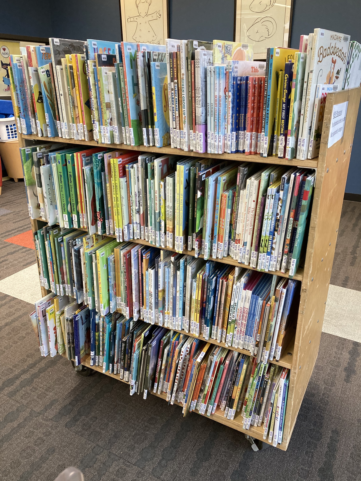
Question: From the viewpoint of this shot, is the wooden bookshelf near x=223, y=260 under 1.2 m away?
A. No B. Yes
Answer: A

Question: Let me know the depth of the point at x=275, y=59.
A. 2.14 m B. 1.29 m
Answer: B

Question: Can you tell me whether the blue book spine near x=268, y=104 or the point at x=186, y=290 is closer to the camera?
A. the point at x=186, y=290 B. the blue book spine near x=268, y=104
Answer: B

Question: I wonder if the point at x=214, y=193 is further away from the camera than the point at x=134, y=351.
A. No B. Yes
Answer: A

